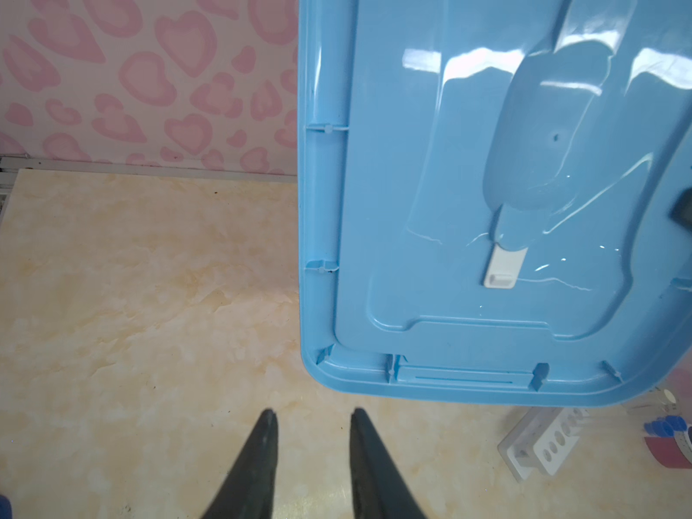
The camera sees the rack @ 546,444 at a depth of 44.3cm.
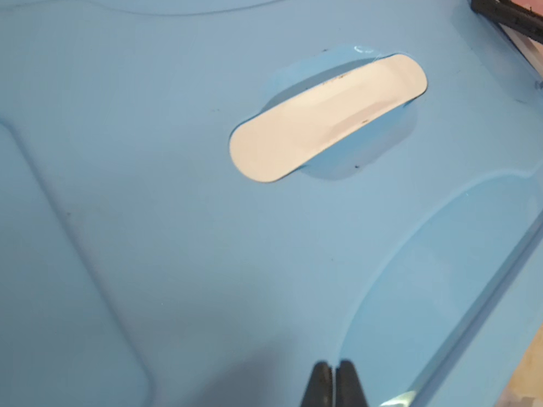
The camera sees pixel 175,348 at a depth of 11.2cm.
